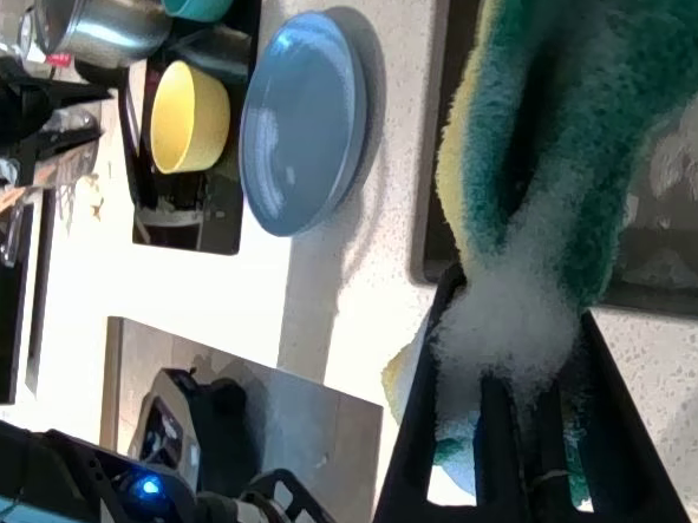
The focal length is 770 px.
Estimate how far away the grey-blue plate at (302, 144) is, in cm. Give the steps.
True span ~ 19.9 cm
Edge pixels: (297, 233), (311, 11)
Span in pixels = sqrt((311 - 297)**2 + (233 - 11)**2) = 222 px
Distance = focal length * true span / span in pixels = 770 * 19.9 / 222 = 69.0 cm
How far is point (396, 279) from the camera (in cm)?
61.3
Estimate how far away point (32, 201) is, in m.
1.332
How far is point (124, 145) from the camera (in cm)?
106.5
